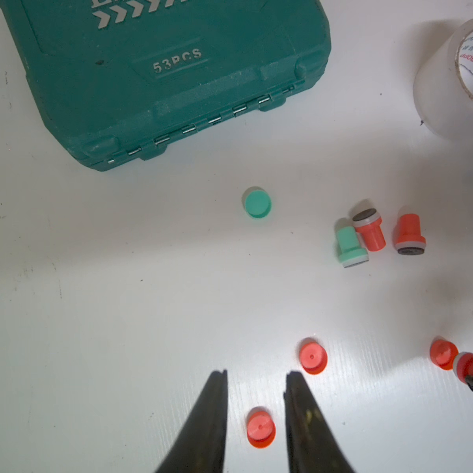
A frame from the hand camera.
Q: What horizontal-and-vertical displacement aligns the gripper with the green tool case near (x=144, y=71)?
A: Slide 88 millimeters left and 102 millimeters up.
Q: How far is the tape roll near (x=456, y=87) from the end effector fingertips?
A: Close to 299 millimeters.
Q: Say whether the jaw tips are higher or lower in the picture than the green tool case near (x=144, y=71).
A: In the picture, the jaw tips appear lower than the green tool case near (x=144, y=71).
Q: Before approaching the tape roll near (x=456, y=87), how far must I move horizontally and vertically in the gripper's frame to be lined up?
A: Aligning the claw with the tape roll near (x=456, y=87) in the end effector's frame takes 186 millimeters right and 93 millimeters up.
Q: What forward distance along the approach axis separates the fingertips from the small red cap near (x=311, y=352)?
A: 116 millimeters along the approach axis.
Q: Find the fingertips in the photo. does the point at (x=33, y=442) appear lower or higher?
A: The point at (x=33, y=442) is lower in the photo.
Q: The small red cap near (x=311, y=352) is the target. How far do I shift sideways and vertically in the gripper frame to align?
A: The gripper should go 52 millimeters right and 119 millimeters down.
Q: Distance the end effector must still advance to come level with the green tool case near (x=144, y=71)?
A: About 174 millimeters, forward only.
